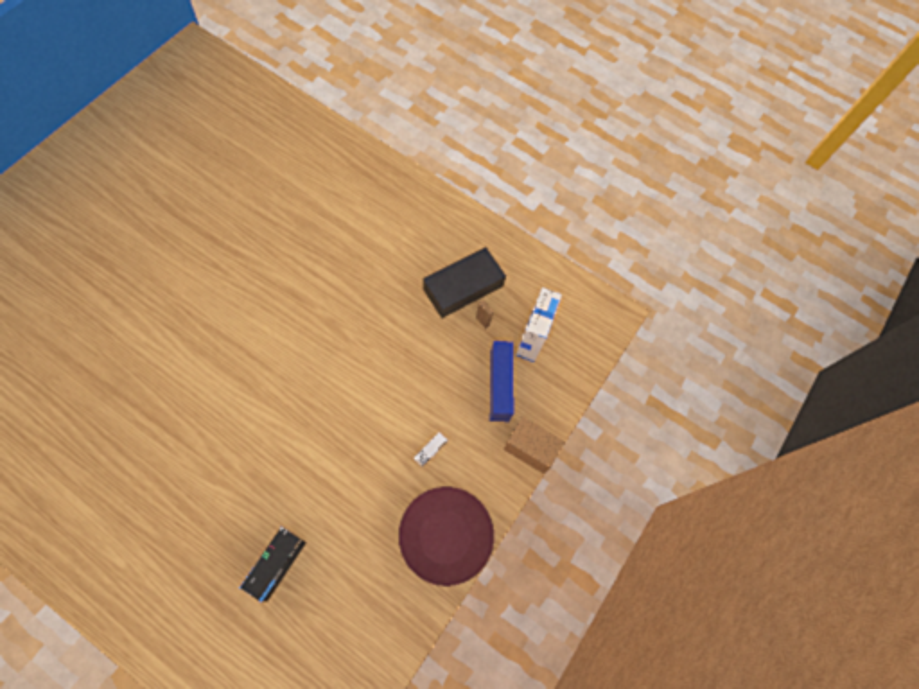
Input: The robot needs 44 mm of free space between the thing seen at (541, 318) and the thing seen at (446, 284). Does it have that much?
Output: yes
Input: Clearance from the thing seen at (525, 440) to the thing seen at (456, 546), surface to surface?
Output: 87 mm
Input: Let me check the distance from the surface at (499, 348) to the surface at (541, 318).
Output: 81 mm
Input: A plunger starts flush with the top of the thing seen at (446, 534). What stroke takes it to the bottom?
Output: 31 mm
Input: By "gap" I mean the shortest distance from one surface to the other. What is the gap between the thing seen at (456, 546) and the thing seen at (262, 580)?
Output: 125 mm
